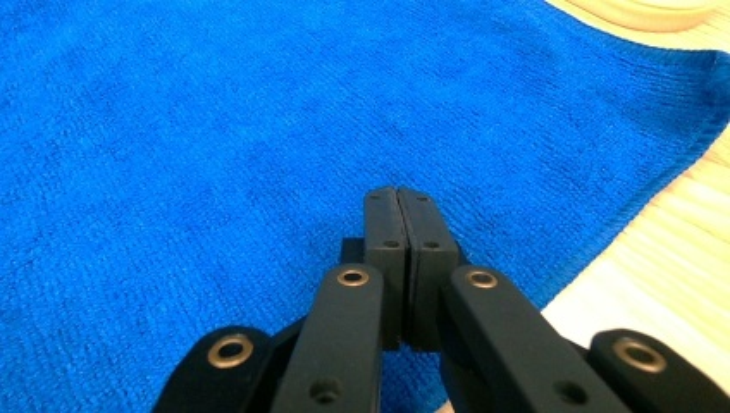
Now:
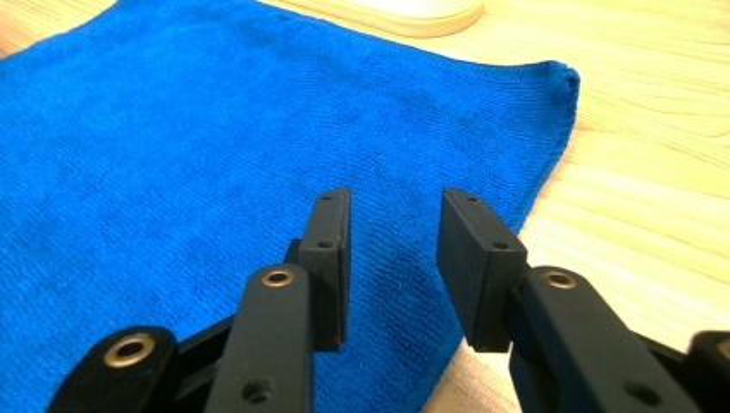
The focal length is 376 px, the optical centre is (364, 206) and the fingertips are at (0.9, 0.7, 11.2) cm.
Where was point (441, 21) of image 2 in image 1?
[661, 12]
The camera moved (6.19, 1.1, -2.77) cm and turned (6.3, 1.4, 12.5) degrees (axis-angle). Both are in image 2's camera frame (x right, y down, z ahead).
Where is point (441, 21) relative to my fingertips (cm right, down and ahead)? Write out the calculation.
Same point in image 1: (661, 12)
Lens distortion: small
With the camera's turn undone = (661, 12) rotated by (-6.3, -1.4, -12.5) degrees = (590, 11)
Parallax in x = 590 - 441 = 149 px
Pixels from centre = 590 - 364 = 226 px
Depth = (focal length * move right - pixels from centre * move ahead) / parallax = (376 * 6.19 - 226 * (-2.77)) / 149 = (2327.44 - (-626.02)) / 149 = 2953.46 / 149 = 19.8 cm
Right of the camera = (x - centre x) * depth / focal length = (441 - 364) * 19.8 / 376 = 4.1 cm
Down from the camera = (y - centre y) * depth / focal length = (21 - 206) * 19.8 / 376 = -9.7 cm
From the fingertips = (right, down, depth) - fingertips = (4.1, -9.7, 19.8) - (0.9, 0.7, 11.2) = (3.2, -10.4, 8.6) cm
Between the fingers? no
